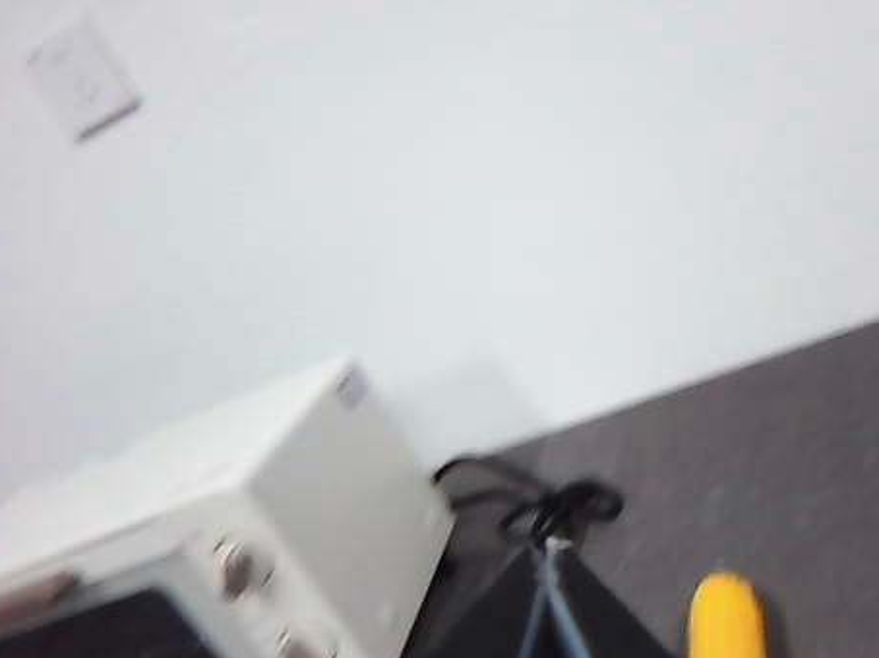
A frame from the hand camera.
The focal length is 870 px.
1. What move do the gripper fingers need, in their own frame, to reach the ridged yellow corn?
9.5cm right, 21.1cm down and 28.9cm forward to reach the ridged yellow corn.
